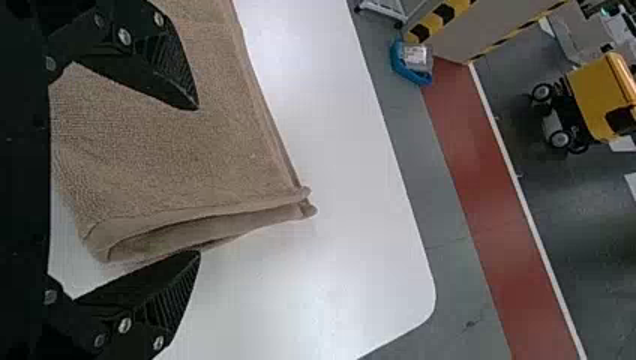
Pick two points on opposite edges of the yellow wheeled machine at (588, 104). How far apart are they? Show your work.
Actual size ≈ 75.1 cm
Edge pixels: (574, 70), (603, 141)
Size in the image = √((603 - 574)² + (141 - 70)²) = 77 px
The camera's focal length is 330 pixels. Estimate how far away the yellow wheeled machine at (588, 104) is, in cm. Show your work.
Depth = focal length · actual size / size in the image = 330 · 75.1 / 77 = 321.9 cm
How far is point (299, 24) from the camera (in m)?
0.408
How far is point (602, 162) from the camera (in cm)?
415.8
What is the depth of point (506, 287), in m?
1.979
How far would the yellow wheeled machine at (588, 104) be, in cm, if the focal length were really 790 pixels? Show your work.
Depth = focal length · actual size / size in the image = 790 · 75.1 / 77 = 770.5 cm
